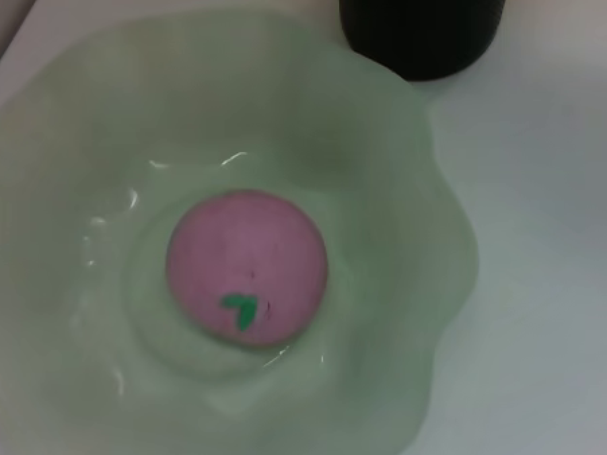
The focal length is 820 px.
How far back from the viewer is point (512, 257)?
0.374m

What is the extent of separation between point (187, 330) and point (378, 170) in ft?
0.373

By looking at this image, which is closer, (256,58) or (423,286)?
(423,286)

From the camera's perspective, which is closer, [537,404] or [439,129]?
[537,404]

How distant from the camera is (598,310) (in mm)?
363

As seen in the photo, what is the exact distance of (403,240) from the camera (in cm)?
34.8

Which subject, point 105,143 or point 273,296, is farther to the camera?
point 105,143

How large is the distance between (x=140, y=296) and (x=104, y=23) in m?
0.149

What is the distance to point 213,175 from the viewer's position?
399 millimetres

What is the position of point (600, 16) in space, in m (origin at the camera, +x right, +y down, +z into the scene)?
(0.146, -0.103, 0.409)

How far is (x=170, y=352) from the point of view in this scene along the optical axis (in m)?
0.373

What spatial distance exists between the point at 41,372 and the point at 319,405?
11.8 centimetres

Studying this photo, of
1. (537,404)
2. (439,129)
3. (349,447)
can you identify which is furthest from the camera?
(439,129)

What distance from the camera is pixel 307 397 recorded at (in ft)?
1.183

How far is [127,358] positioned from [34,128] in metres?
0.109

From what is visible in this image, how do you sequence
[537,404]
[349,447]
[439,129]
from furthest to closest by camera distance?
[439,129] > [537,404] > [349,447]

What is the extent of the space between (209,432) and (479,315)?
0.132m

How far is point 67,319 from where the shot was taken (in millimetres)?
373

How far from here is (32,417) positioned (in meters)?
0.325

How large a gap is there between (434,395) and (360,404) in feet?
0.120

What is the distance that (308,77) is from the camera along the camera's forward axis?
0.364 metres

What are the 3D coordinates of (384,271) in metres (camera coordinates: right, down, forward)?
(0.036, 0.020, 0.364)

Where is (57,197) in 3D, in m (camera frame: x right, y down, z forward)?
(-0.110, -0.013, 0.371)
